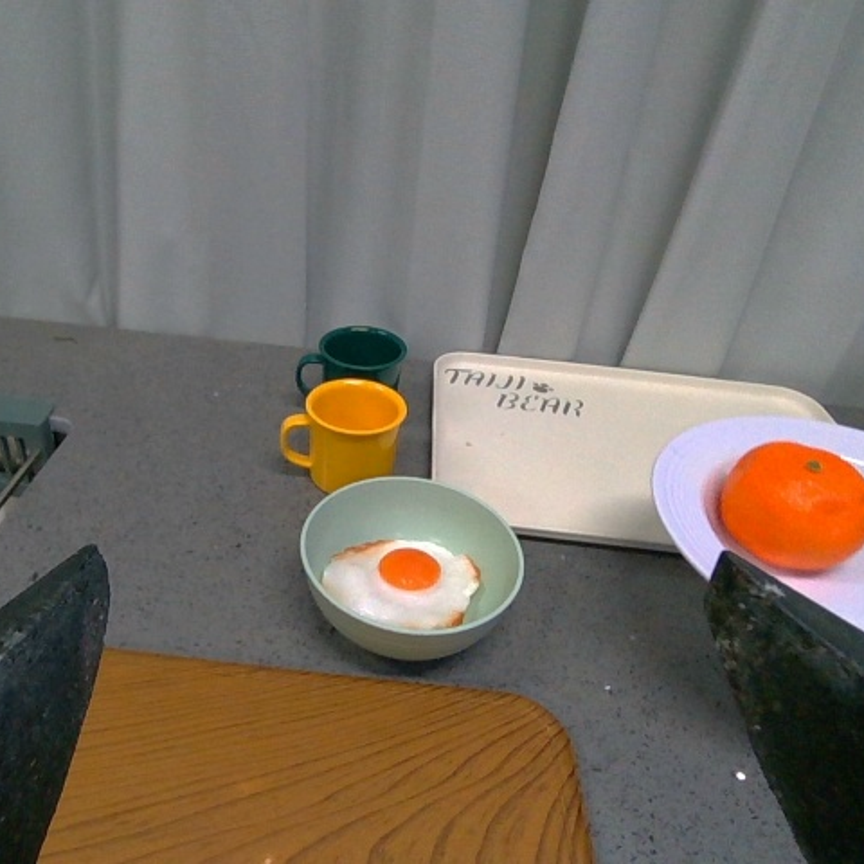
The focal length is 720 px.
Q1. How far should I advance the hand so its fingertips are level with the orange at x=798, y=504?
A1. 0.246 meters

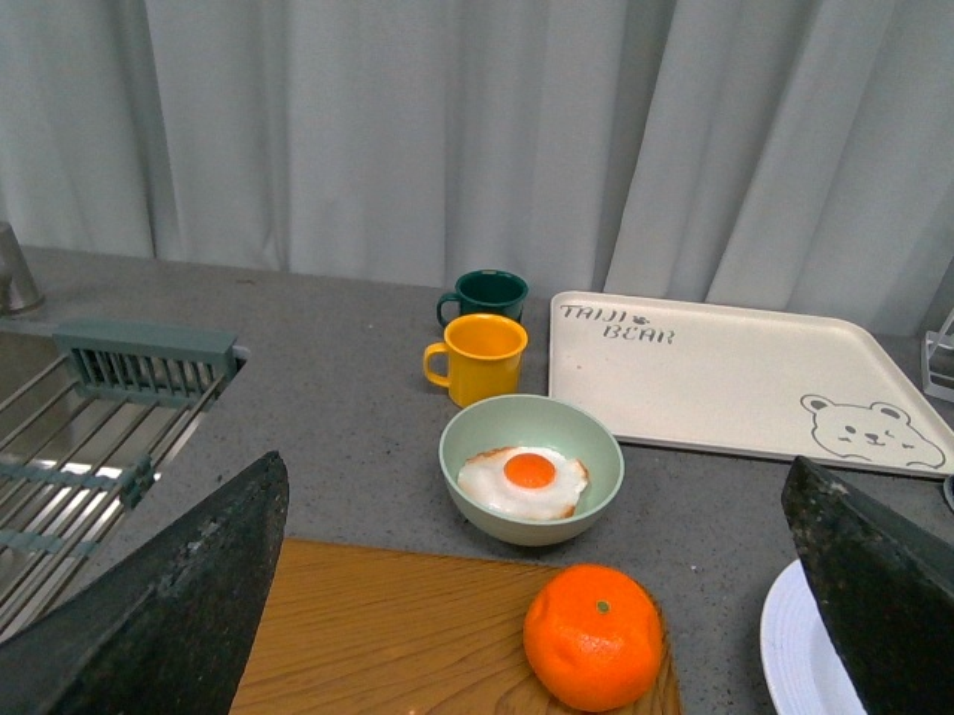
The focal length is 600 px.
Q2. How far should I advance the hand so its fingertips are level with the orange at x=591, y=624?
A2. 0.122 meters

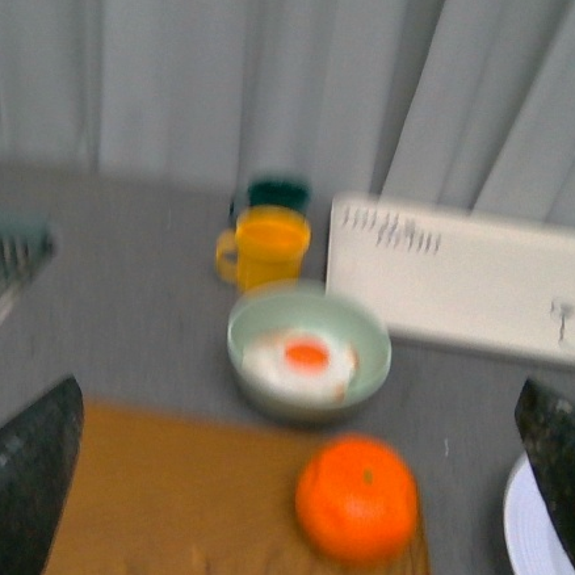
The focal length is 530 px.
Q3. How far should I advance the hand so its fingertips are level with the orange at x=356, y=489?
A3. 0.133 meters

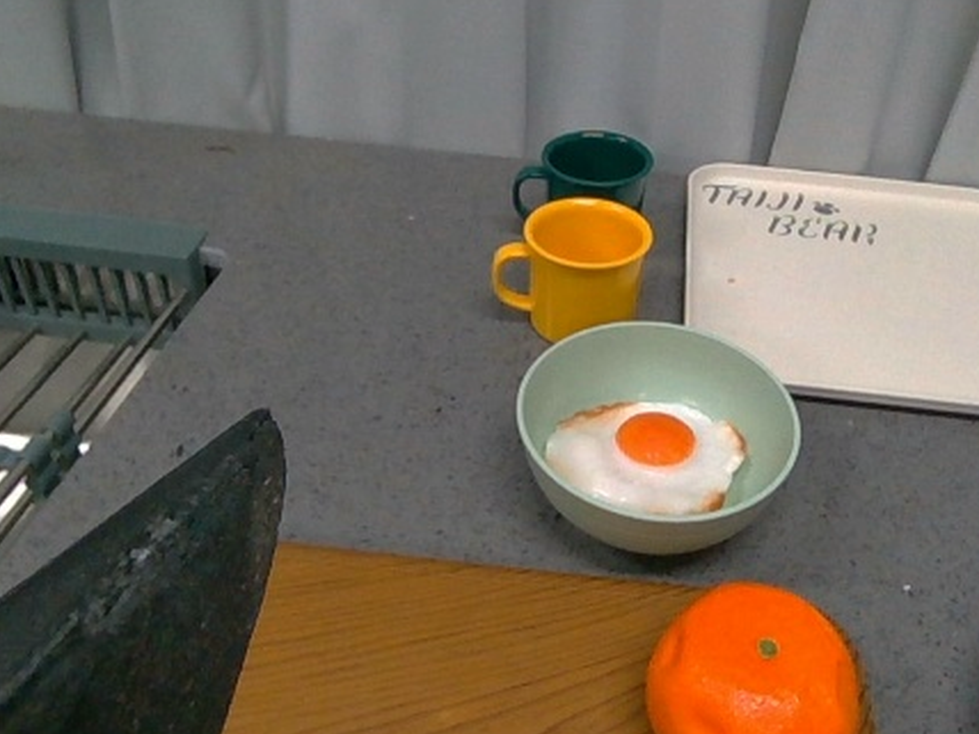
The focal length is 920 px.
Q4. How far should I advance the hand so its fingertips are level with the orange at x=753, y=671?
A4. 0.123 meters

